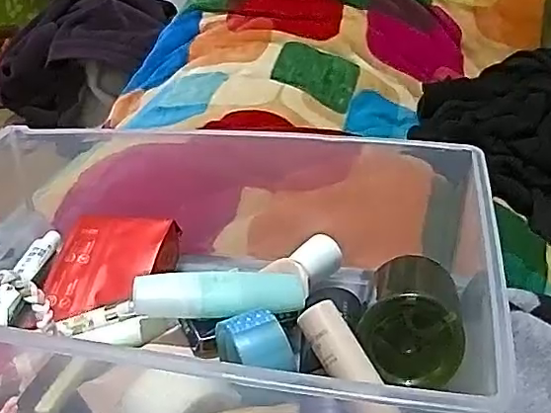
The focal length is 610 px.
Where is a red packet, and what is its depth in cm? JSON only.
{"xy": [110, 257], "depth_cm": 29.7}
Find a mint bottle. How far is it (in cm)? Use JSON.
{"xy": [212, 292], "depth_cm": 24.7}
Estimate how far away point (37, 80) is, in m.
0.960
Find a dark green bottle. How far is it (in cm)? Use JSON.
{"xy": [411, 321], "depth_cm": 20.3}
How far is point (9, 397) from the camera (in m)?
0.199
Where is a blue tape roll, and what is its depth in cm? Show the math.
Location: (252, 337)
Edges: (215, 340), (288, 340)
Apparent size = 288 - 215 = 73 px
Physical size ≈ 2.8 cm
Distance from the camera = focal length * physical size / apparent size = 610 * 2.8 / 73 = 23.4 cm
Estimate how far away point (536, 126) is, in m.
0.586
